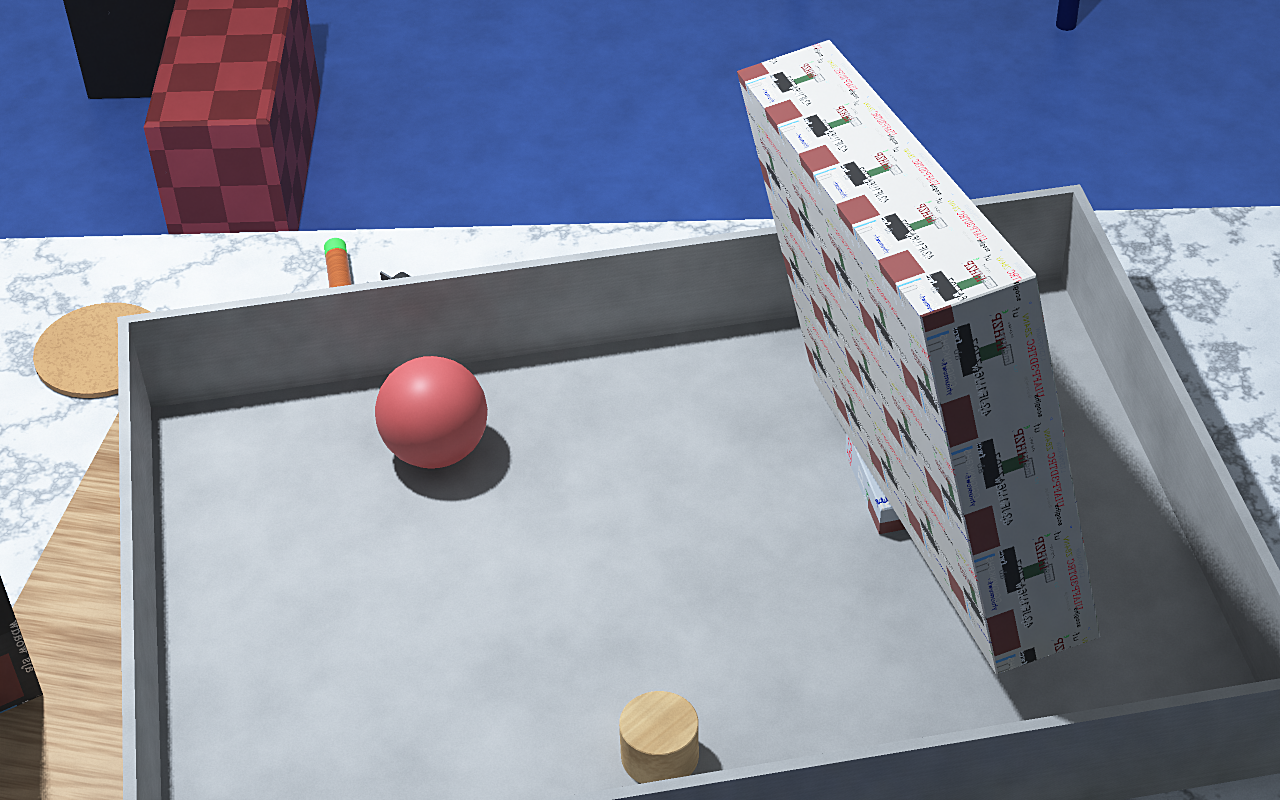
Along the camera's viewing axis, the ball near (431, 412) is 1.26 m out.
The segment joining the spot at pixel (573, 428) and the ball near (431, 412) has a length of 0.11 m.
Measured from the camera, the coaster near (83, 350) is 1.38 m away.
